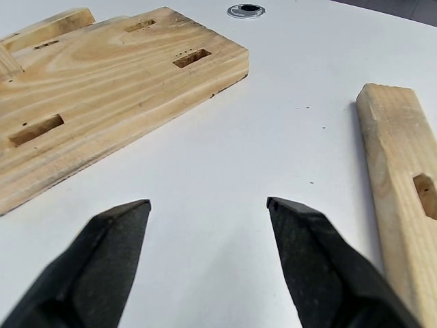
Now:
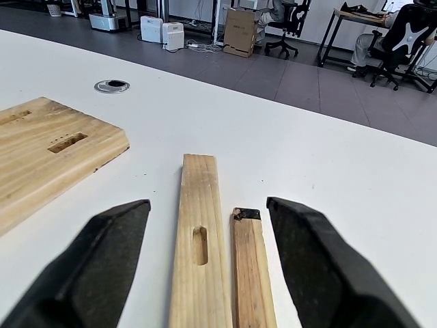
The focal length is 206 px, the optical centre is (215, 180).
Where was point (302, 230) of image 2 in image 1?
on the gripper
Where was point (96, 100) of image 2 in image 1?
[232, 25]
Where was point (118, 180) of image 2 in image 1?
[275, 111]
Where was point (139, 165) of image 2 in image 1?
[296, 96]
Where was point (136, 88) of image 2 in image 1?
[272, 12]
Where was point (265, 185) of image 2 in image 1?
out of view
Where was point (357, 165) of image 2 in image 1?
out of view
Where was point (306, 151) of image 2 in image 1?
out of view
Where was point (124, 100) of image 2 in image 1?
[262, 25]
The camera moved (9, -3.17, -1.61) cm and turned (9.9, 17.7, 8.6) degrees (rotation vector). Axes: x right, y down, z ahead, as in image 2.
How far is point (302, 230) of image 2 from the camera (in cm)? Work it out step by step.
In image 1: it moves with the camera, so can't triangulate
Depth: about 7.0 cm
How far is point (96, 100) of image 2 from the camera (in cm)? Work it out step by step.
In image 1: (232, 25)
Lens distortion: small
Corrected for the turn = (232, 25) rotated by (-9.9, -17.7, -8.6) degrees = (150, 74)
Parallax in x = 150 - 96 = 54 px
Pixels from centre = 150 - 215 = -65 px
Depth = (focal length * move right - pixels from centre * move ahead) / parallax = (206 * 9 - (-65) * (-1.61)) / 54 = (1854 - 104.65) / 54 = 1749.35 / 54 = 32.4 cm
